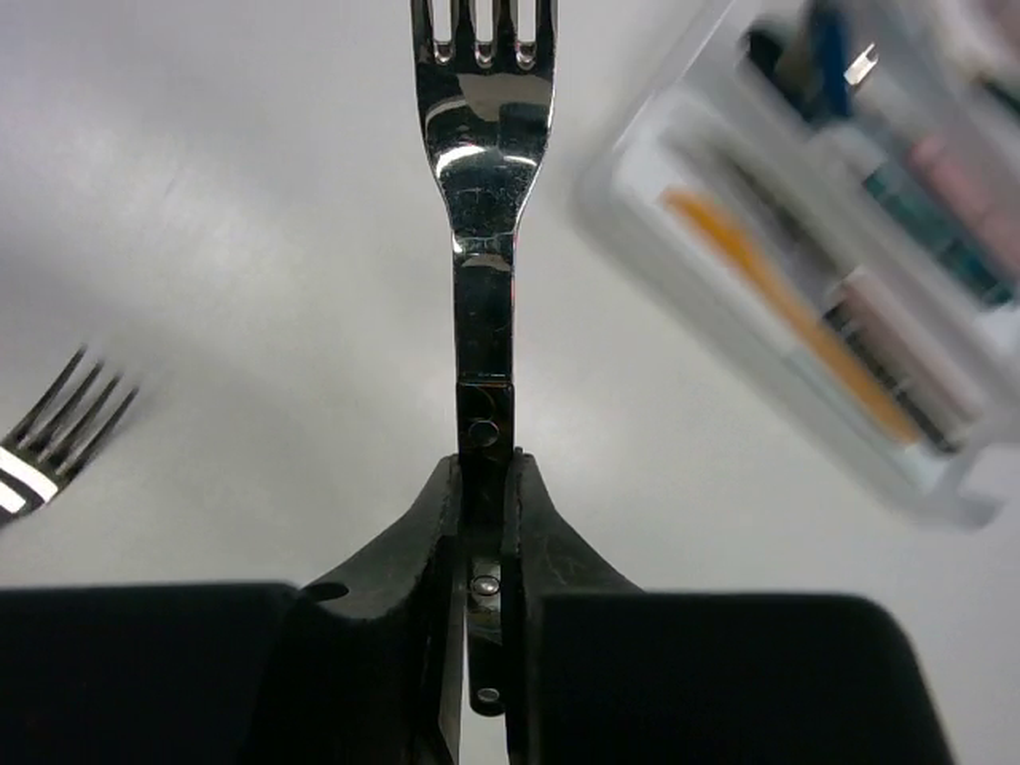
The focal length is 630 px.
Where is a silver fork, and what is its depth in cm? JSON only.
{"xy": [72, 421], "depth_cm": 20.8}
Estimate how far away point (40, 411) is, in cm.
20.5
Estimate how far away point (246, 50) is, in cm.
21.8
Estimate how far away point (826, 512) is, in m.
0.325
